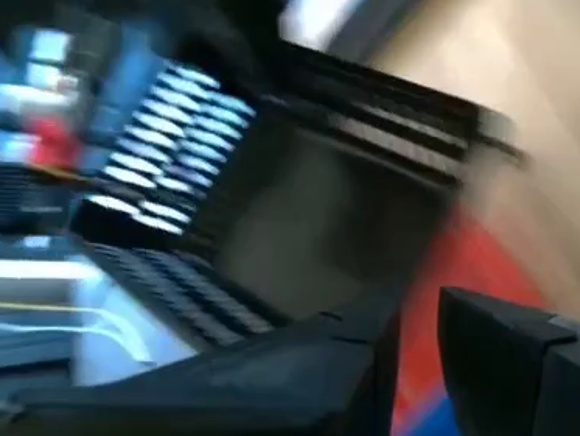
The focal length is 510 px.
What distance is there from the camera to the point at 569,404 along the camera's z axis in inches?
2.19

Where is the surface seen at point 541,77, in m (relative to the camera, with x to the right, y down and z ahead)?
(0.204, -0.115, 0.383)

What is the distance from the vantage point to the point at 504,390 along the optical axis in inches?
2.53

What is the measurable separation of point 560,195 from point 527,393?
34.6 cm

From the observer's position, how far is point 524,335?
0.218 feet

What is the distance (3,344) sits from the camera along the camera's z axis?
286.8cm

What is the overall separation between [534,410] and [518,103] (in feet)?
1.304

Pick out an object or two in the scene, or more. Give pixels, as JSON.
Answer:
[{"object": "held black basket", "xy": [322, 172]}]

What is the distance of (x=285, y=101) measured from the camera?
210mm

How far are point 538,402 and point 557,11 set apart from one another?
0.416 meters

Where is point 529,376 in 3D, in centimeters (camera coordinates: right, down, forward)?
(3.1, 2.1, 6.2)

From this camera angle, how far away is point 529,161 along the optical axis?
38.0 centimetres

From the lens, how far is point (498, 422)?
7.0 cm

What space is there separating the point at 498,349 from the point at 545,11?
0.406 m

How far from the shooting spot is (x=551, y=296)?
0.347m
